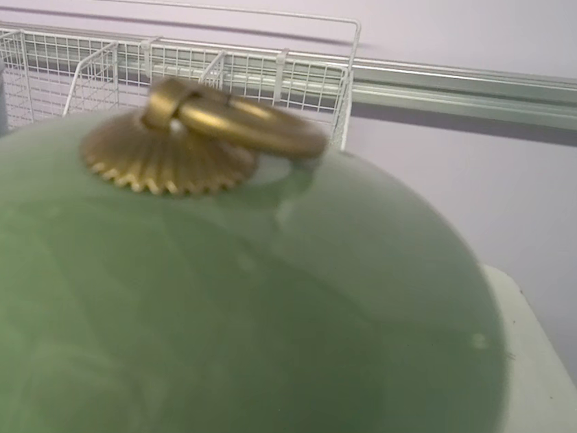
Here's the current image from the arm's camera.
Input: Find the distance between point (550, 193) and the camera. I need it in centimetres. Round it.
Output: 46
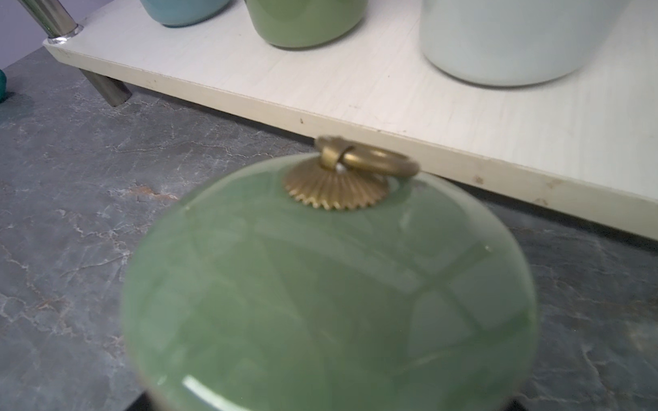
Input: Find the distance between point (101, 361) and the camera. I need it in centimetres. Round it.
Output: 14
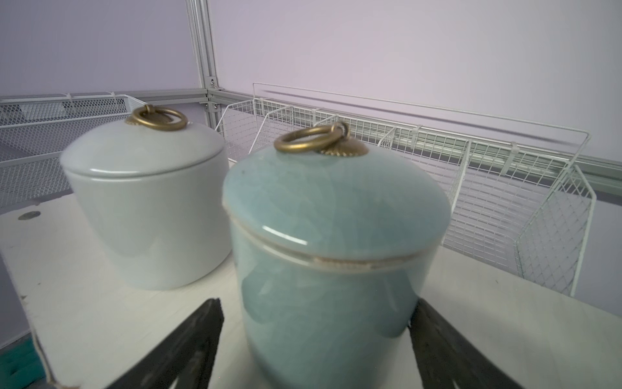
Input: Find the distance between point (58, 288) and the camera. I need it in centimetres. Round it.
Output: 13
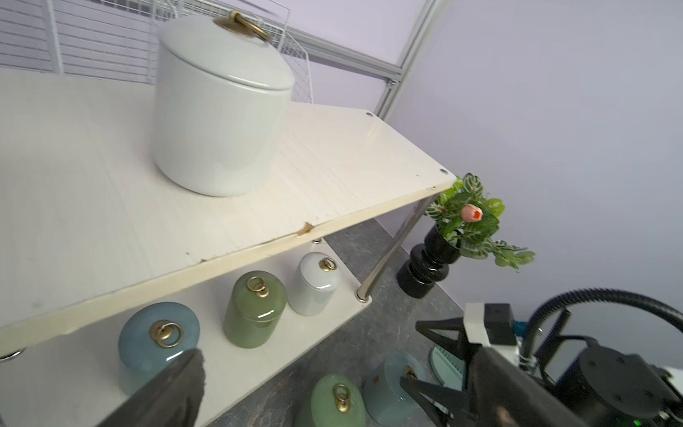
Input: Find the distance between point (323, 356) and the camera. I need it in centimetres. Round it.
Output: 51
